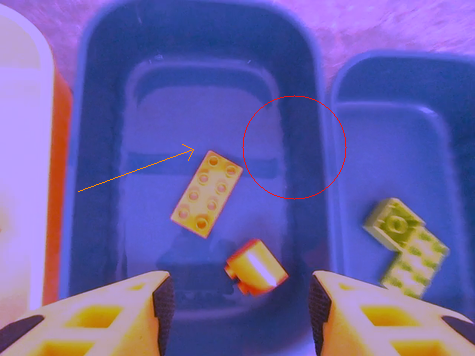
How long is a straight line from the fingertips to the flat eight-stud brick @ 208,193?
roughly 0.142 m
